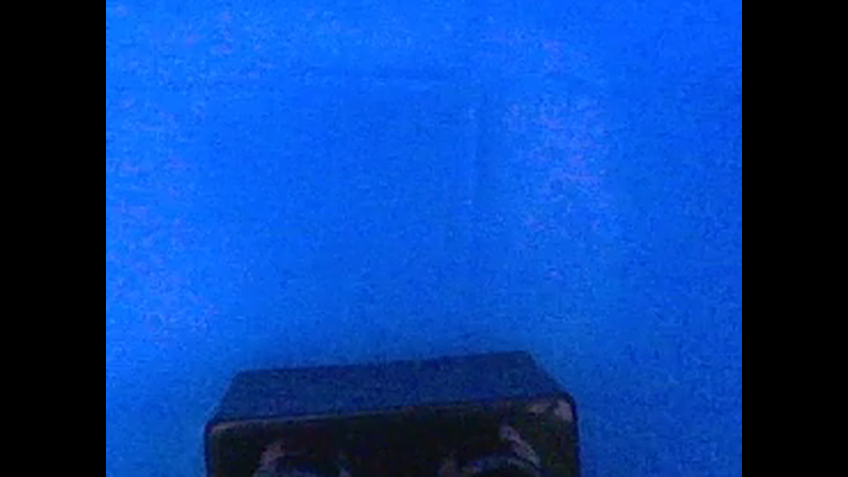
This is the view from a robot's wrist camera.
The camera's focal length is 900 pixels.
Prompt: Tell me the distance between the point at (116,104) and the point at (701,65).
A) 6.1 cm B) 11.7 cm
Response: A) 6.1 cm

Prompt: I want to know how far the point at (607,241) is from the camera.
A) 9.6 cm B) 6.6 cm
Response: A) 9.6 cm

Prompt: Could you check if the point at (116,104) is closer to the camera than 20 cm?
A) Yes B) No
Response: A) Yes

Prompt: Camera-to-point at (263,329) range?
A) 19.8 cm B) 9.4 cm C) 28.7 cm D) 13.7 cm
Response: B) 9.4 cm

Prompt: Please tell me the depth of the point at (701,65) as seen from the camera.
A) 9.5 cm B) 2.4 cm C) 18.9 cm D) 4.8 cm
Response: A) 9.5 cm

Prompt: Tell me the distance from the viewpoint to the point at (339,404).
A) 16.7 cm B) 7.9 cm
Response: B) 7.9 cm

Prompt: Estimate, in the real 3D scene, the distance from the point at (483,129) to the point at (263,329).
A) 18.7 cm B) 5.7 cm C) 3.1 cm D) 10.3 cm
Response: C) 3.1 cm

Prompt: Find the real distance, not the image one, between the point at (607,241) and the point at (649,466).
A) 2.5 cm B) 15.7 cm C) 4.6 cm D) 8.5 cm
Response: A) 2.5 cm

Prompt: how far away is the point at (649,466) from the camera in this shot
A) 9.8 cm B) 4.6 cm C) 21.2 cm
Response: A) 9.8 cm

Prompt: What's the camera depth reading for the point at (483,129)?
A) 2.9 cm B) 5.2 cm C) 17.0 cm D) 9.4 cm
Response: D) 9.4 cm

